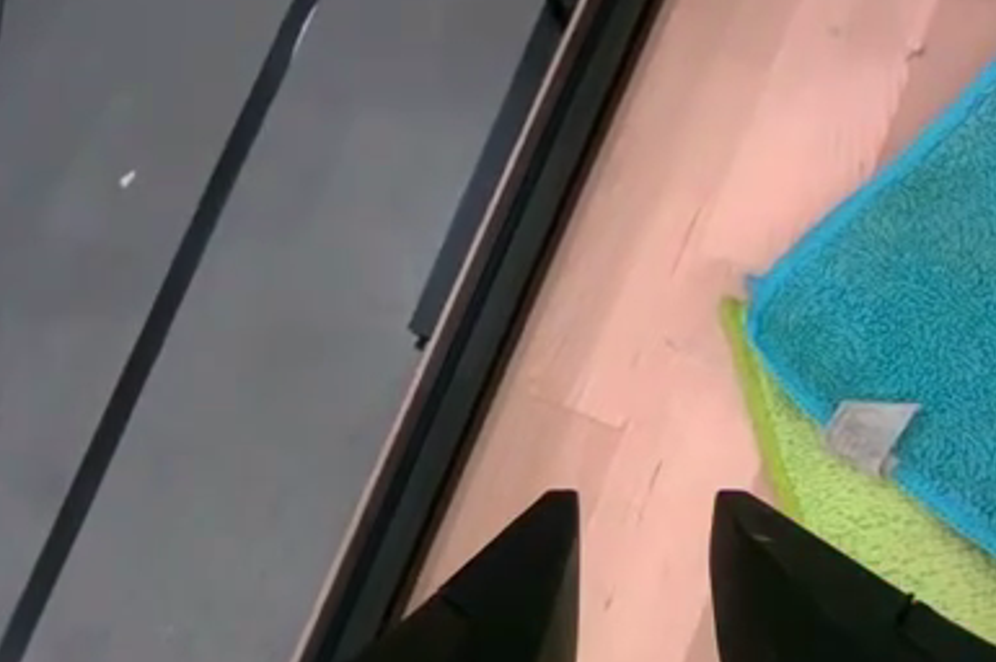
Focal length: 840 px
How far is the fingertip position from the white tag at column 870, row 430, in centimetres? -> Something like 15.2 centimetres.
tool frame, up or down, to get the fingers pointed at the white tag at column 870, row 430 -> The gripper should go down.
